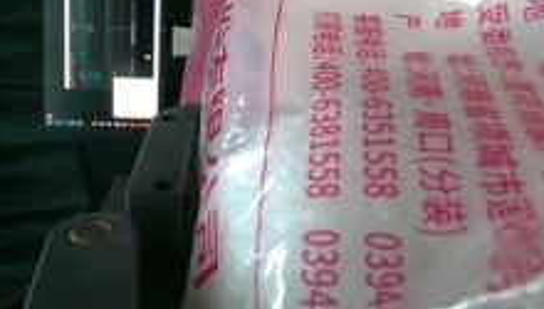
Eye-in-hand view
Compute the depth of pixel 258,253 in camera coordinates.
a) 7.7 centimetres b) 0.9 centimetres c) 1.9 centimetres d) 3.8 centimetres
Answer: a
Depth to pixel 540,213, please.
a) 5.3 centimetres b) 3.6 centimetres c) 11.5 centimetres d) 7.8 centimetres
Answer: d
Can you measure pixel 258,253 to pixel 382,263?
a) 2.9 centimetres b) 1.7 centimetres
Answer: b
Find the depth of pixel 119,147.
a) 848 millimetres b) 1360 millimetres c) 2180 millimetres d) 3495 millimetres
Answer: c
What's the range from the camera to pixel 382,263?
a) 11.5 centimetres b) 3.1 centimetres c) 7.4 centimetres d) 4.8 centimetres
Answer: c
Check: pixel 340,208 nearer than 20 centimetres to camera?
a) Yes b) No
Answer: a
